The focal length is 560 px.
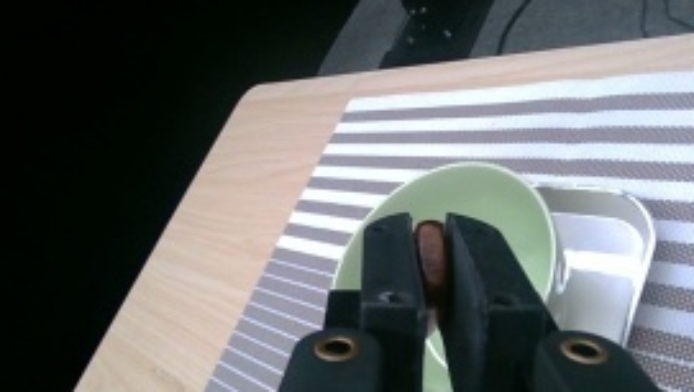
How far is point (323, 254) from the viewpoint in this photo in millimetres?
423

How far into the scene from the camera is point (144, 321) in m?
0.55

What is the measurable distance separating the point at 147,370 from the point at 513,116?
0.38 m

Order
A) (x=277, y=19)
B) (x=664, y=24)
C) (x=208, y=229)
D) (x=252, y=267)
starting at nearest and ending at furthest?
(x=252, y=267)
(x=208, y=229)
(x=664, y=24)
(x=277, y=19)

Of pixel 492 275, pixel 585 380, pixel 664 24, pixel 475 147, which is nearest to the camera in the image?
pixel 585 380

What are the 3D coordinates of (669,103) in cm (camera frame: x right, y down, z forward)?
(17.8, -5.1, 30.0)

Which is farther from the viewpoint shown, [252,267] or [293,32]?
[293,32]

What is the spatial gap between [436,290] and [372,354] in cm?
3.1

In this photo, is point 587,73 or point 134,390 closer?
point 587,73

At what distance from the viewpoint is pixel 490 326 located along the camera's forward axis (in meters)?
0.07

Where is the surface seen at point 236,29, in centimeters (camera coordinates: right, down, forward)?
(-26.3, -39.8, 136.1)

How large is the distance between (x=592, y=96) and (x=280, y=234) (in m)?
0.27

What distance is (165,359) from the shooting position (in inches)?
19.22

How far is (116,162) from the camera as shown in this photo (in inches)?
46.17

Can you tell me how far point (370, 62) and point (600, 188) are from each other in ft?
4.72

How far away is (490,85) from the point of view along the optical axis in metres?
0.40

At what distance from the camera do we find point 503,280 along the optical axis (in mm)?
80

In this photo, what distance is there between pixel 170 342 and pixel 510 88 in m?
0.36

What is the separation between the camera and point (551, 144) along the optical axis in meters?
0.34

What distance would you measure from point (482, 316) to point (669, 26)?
131.0 centimetres

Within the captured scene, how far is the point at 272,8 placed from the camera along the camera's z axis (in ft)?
4.70

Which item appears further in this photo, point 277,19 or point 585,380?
point 277,19

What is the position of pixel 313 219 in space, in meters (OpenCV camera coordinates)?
(-0.027, 0.019, 0.456)
